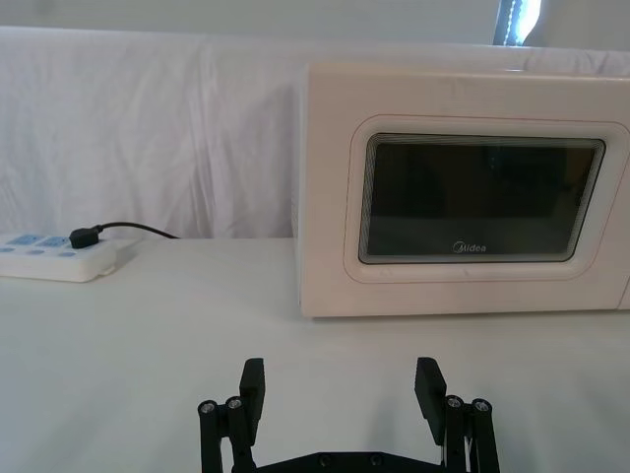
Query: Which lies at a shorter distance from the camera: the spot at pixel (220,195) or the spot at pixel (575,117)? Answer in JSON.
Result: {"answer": "spot at pixel (575,117)"}
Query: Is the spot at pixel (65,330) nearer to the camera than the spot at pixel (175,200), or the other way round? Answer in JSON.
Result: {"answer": "spot at pixel (65,330)"}
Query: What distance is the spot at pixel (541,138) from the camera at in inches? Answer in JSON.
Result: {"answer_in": 13.7}
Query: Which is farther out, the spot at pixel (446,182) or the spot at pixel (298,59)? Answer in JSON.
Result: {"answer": "spot at pixel (298,59)"}
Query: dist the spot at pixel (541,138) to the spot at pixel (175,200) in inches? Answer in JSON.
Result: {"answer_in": 21.2}
